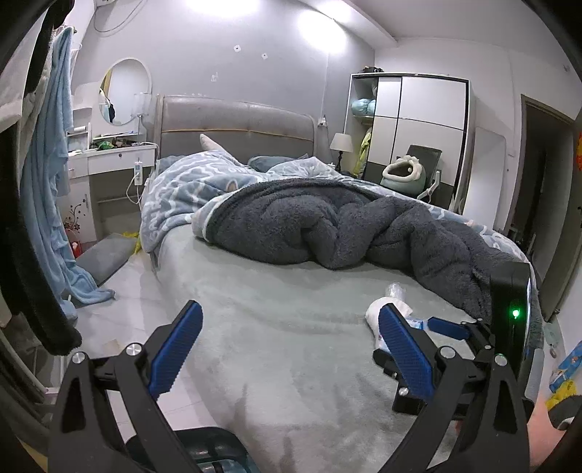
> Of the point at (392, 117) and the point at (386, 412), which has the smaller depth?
The point at (386, 412)
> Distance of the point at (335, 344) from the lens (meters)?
0.28 m
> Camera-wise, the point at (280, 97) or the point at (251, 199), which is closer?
The point at (251, 199)
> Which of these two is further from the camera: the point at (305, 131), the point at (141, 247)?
The point at (305, 131)
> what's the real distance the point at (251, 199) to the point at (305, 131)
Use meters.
1.83 m
